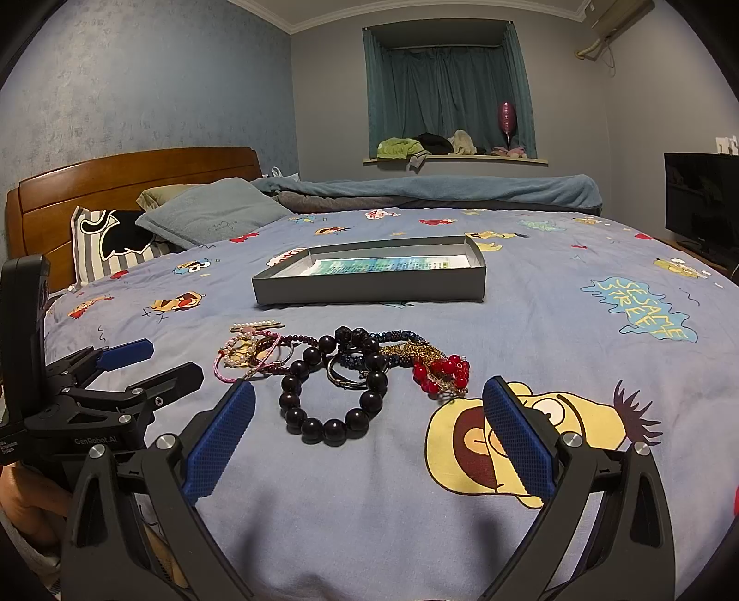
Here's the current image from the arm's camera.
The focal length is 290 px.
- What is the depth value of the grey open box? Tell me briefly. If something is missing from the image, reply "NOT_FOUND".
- Along the camera's viewing axis, the grey open box is 32 centimeters out.
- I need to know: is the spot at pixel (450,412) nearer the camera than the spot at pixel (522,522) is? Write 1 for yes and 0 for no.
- 0
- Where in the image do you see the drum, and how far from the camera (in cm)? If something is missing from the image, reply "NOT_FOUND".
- NOT_FOUND
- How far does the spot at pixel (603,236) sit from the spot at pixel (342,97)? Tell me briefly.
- The spot at pixel (342,97) and the spot at pixel (603,236) are 245 centimeters apart.
